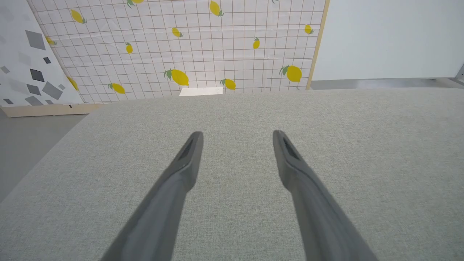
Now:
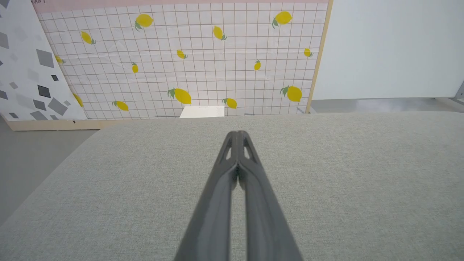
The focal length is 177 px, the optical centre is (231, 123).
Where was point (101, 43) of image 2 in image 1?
[92, 22]
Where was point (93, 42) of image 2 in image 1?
[84, 21]
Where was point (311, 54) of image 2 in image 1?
[311, 31]
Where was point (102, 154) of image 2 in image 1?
[99, 131]
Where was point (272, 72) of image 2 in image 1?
[272, 51]
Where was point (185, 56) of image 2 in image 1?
[181, 35]
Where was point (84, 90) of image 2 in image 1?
[78, 73]
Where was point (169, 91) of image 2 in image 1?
[165, 72]
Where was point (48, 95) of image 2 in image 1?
[42, 79]
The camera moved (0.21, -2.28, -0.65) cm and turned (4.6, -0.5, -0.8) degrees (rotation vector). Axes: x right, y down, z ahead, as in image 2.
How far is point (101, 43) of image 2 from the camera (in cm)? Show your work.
Same point in image 1: (92, 22)
Lens distortion: too large to triangulate
Depth ≈ 79.4 cm
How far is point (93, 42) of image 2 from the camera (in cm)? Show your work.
Same point in image 1: (84, 21)
Lens distortion: too large to triangulate
Depth ≈ 79.1 cm
